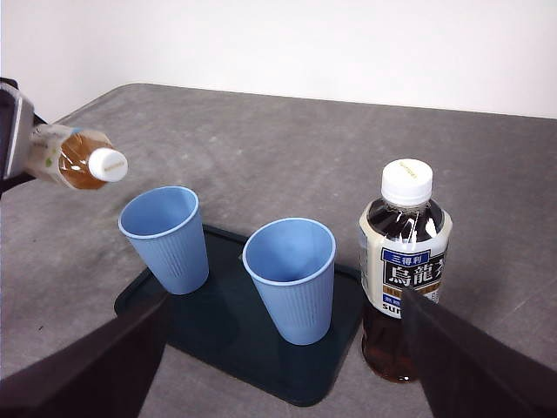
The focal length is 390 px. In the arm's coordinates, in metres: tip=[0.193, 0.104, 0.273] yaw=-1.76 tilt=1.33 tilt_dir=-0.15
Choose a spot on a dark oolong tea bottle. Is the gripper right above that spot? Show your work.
Dark oolong tea bottle: pixel (404, 261)
Going straight down, the gripper lands: below the picture
Offset right in the picture ≈ 0.061 m
Offset up in the picture ≈ 0.105 m
Picture right, in the arm's axes = (cos(yaw), sin(yaw)) = (cos(-1.76), sin(-1.76)) = (-0.188, -0.982)
Picture up, in the arm's axes = (-sin(yaw), cos(yaw)) = (0.982, -0.188)
Move = offset right × picture right + offset up × picture up = 0.061 × (-0.188, -0.982) + 0.105 × (0.982, -0.188) = (0.092, -0.080) m
Target = tip + move = (0.193, 0.104) + (0.092, -0.080) = (0.285, 0.024) m
Length of the move = √(0.092² + (-0.080)²) = 0.122 m
Lined up (within 0.02 m)? 0.122 ≥ 0.02, so no
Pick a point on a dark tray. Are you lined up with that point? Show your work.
Dark tray: pixel (218, 326)
Going straight down, the gripper lands: below the picture
Offset right in the picture ≈ -0.113 m
Offset up in the picture ≈ 0.183 m
Picture right, in the arm's axes = (cos(yaw), sin(yaw)) = (cos(-1.76), sin(-1.76)) = (-0.188, -0.982)
Picture up, in the arm's axes = (-sin(yaw), cos(yaw)) = (0.982, -0.188)
Move = offset right × picture right + offset up × picture up = -0.113 × (-0.188, -0.982) + 0.183 × (0.982, -0.188) = (0.201, 0.077) m
Target = tip + move = (0.193, 0.104) + (0.201, 0.077) = (0.394, 0.181) m
Length of the move = √(0.201² + 0.077²) = 0.215 m
Lined up (within 0.02 m)? 0.215 ≥ 0.02, so no
